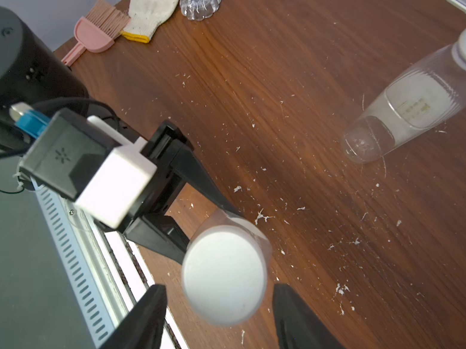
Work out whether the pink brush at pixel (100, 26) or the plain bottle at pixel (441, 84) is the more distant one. the pink brush
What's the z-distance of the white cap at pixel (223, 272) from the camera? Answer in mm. approx. 86 millimetres
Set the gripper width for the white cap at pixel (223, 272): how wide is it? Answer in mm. approx. 37 millimetres
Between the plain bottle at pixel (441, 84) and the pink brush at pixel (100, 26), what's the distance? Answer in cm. approx. 60.6 centimetres
